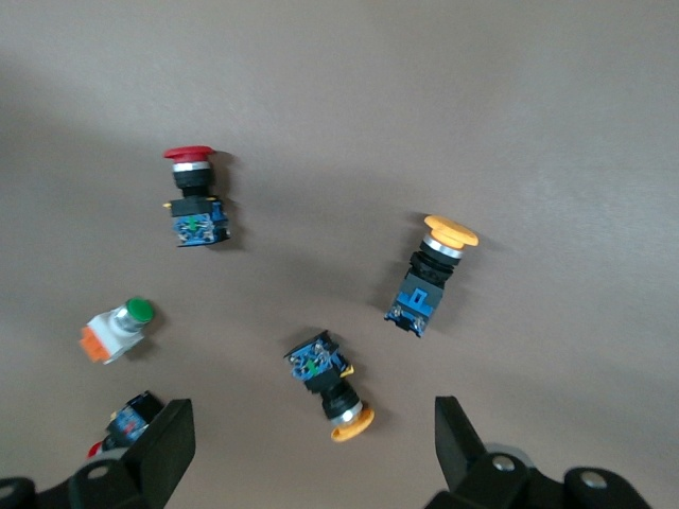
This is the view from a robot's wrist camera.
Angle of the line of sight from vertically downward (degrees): 16
